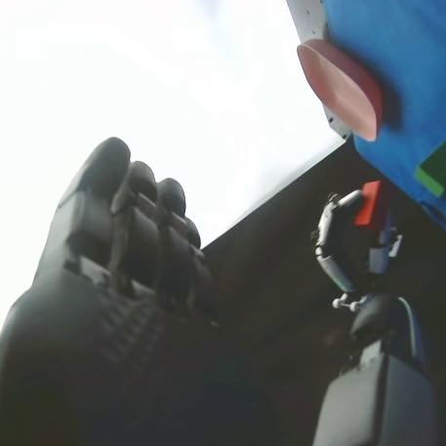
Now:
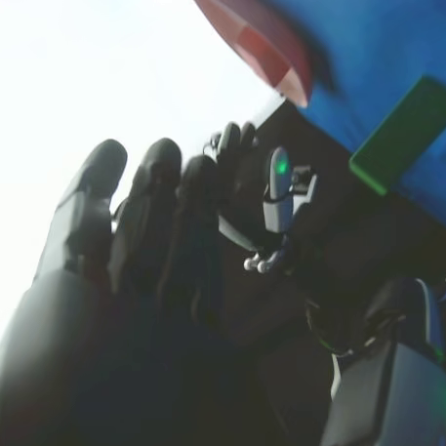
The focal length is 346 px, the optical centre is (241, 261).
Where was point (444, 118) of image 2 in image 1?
out of view
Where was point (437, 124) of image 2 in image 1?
out of view
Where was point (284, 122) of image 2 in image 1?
[342, 161]
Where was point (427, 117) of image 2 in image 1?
out of view
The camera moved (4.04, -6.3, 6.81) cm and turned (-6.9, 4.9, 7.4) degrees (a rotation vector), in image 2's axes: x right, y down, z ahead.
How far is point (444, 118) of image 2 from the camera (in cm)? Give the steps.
Match in image 1: out of view, so can't triangulate
Depth by eye ≈ 17.5 cm
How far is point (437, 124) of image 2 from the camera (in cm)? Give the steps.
Match in image 1: out of view, so can't triangulate
Depth by eye ≈ 17.6 cm
